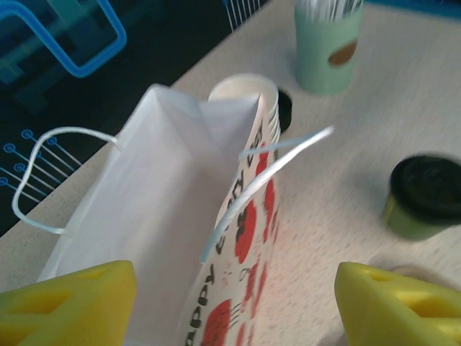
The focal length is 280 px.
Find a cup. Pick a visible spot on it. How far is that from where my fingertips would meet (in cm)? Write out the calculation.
Where the fingertips would meet: pixel (234, 275), depth: about 9.3 cm
Cup: pixel (325, 43), depth: about 45.6 cm
Forward = object depth - fingertip depth = 45.6 - 9.3 = 36.3 cm
Right of the fingertips: about 15.5 cm
Down from the fingertips: about -24.5 cm
Distance = sqrt(forward^2 + right^2 + down^2) = sqrt(36.3^2 + 15.5^2 + (-24.5)^2) = 46.5 cm
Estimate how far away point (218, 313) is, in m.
0.209
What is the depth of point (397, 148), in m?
0.459
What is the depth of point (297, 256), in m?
0.407
